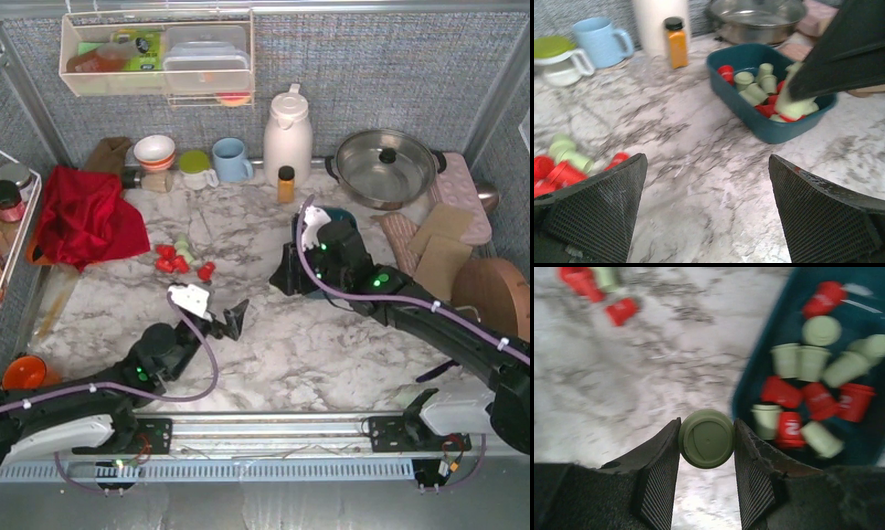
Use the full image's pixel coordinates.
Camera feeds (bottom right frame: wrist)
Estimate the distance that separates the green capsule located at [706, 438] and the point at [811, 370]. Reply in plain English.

About 0.20 m, straight-line.

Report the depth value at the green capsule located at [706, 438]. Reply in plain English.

Roughly 0.13 m.

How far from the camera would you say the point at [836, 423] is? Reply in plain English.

Looks like 0.28 m.

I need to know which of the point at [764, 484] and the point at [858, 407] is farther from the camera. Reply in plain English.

The point at [858, 407] is deeper.

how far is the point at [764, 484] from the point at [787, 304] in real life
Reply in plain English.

It's about 0.28 m.

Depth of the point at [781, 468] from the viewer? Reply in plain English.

The camera is 0.07 m from the point at [781, 468].

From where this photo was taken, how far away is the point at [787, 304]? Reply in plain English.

It's 0.28 m away.

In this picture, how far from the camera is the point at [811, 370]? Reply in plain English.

About 0.26 m from the camera.

